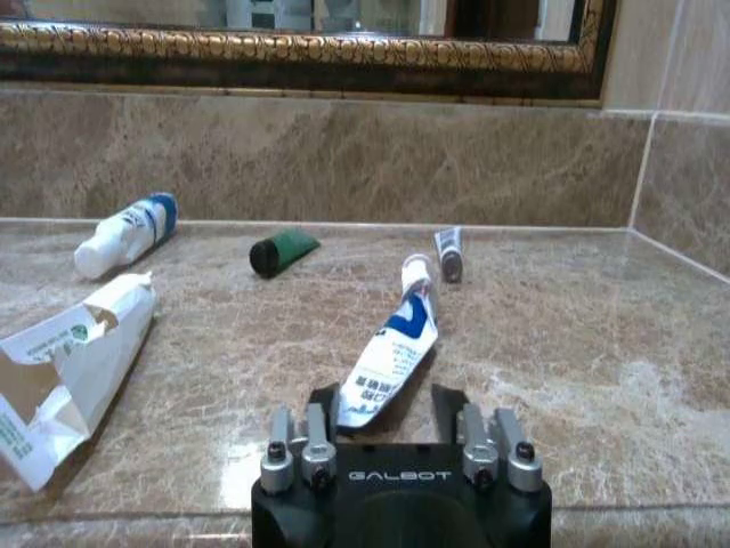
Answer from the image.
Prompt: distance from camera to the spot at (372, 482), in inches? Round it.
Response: 5

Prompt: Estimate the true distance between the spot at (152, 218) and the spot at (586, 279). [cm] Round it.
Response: 48

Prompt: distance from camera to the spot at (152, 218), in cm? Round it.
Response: 41

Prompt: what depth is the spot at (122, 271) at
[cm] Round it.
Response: 37

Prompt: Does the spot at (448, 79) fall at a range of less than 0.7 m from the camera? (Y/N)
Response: Y

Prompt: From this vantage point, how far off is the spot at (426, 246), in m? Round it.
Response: 0.46

